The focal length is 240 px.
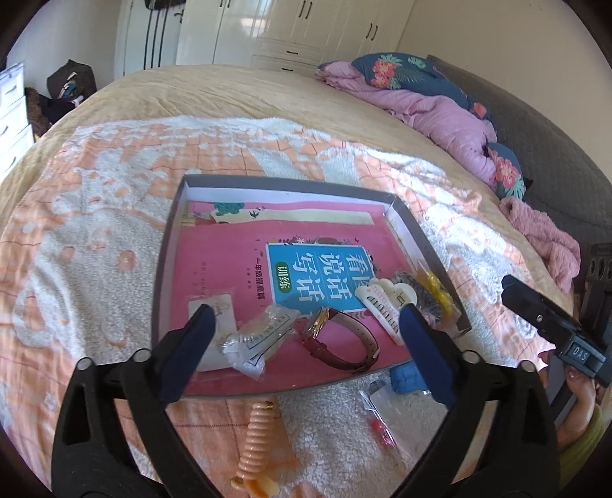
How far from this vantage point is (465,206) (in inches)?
18.44

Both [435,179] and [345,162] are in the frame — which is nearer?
[345,162]

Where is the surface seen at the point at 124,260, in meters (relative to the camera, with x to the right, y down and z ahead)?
(-0.182, 0.016, 0.185)

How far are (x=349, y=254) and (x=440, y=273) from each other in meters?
0.12

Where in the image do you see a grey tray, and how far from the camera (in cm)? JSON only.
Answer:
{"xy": [163, 268], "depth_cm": 16.7}

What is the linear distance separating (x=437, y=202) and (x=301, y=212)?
0.30 meters

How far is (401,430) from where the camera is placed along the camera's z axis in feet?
0.49

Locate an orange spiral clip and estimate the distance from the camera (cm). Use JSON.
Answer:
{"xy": [256, 444], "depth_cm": 11.3}

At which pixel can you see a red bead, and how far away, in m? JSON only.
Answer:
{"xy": [379, 425], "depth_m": 0.150}

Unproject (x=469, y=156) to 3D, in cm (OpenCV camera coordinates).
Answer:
(72.1, -39.0, 80.3)

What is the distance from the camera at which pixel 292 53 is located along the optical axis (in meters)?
1.84

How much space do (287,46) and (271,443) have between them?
8.935 ft

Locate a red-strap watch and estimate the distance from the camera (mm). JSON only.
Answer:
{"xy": [337, 337], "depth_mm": 200}

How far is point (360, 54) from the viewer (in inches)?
77.28

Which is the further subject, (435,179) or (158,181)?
(435,179)

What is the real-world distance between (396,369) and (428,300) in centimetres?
8.2

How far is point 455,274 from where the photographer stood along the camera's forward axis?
0.30 metres

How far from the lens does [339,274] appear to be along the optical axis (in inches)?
9.81

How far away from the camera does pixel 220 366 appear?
149mm

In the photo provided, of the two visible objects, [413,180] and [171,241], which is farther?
[413,180]

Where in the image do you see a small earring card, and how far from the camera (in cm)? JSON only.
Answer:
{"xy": [222, 307], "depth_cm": 18.1}

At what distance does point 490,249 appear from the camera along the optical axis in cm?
40.5
